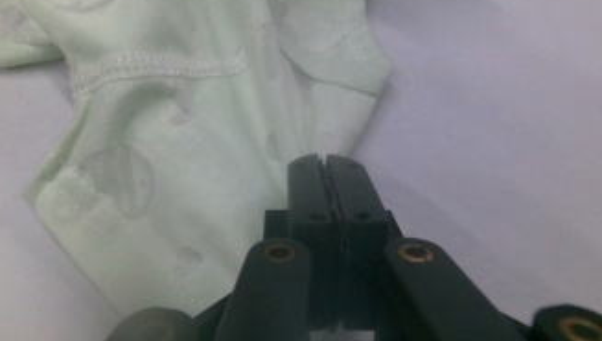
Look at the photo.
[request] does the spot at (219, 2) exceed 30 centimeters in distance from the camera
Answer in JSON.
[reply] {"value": false}
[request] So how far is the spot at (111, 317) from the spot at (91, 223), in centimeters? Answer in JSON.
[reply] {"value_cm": 2.3}
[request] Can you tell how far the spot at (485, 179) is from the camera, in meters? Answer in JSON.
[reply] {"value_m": 0.120}
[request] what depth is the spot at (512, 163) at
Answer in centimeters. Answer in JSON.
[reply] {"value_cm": 12.2}
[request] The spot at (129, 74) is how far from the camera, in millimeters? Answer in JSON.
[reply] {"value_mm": 107}
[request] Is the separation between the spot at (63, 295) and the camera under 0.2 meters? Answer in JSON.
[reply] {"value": true}
